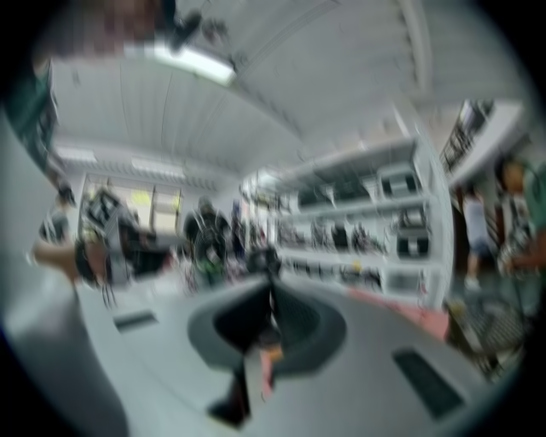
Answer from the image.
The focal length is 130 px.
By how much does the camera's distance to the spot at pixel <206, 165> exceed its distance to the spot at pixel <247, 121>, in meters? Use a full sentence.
In this image, the spot at pixel <206, 165> is behind the spot at pixel <247, 121> by roughly 1.00 m.
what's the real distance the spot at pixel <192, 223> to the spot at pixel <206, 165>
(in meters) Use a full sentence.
Measured point to point, the spot at pixel <192, 223> and the spot at pixel <206, 165> are 2.03 m apart.
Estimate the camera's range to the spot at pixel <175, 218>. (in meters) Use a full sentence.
Looking through the camera, the spot at pixel <175, 218> is about 3.95 m away.
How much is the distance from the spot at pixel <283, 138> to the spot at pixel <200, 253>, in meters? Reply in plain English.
Straight-line distance, the spot at pixel <283, 138> to the spot at pixel <200, 253>: 2.20 m.
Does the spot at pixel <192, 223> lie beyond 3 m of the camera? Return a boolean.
False
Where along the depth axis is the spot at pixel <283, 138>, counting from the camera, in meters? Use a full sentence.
The estimated depth of the spot at pixel <283, 138> from the camera is 2.11 m.
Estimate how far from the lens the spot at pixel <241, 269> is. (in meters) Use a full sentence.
From the look of it, the spot at pixel <241, 269> is 1.83 m from the camera.
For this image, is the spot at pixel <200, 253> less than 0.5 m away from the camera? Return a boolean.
False
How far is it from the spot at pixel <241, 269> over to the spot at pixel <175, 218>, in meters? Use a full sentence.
Going straight from the spot at pixel <241, 269> to the spot at pixel <175, 218> covers 3.76 m.
